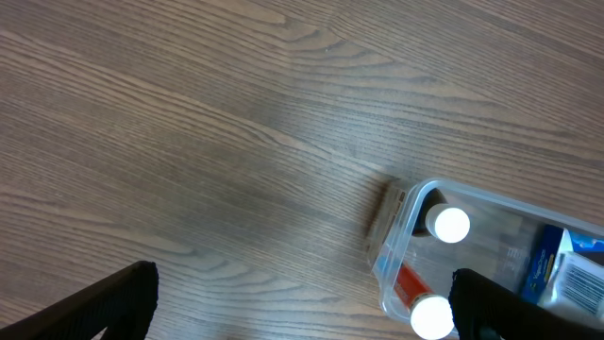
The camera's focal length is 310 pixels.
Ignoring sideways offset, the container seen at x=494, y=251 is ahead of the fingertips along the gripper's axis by 9 in.
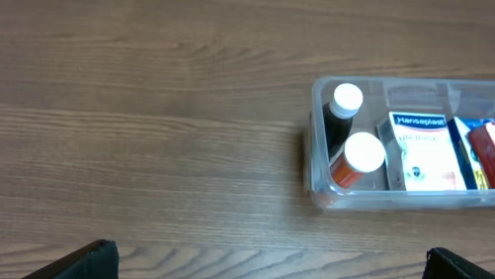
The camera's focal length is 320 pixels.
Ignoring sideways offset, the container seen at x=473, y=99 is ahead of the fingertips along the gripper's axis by 12 in.
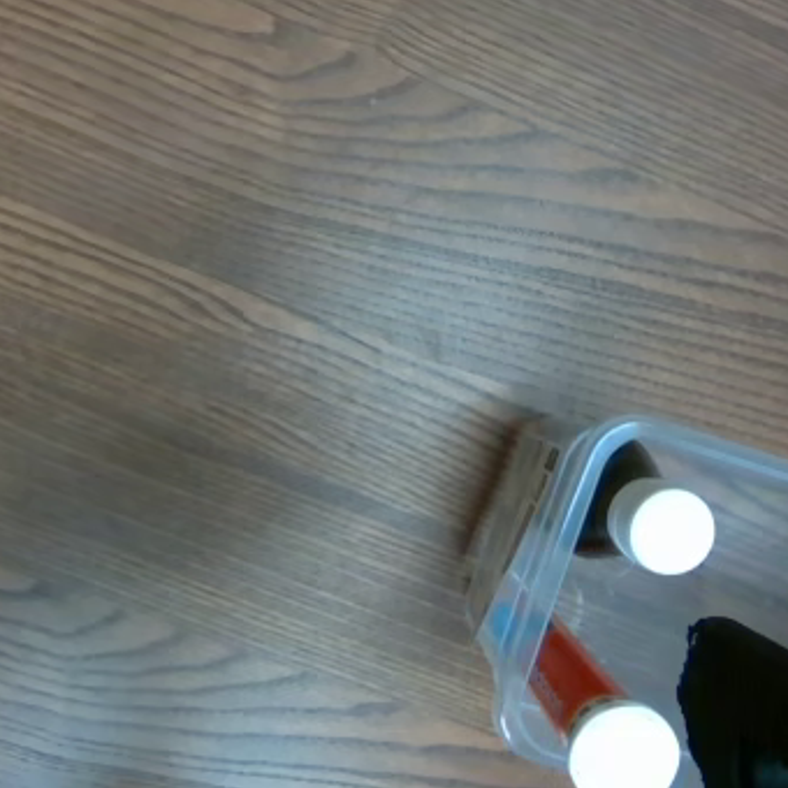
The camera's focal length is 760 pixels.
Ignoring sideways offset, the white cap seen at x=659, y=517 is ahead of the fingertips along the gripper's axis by 5 in.
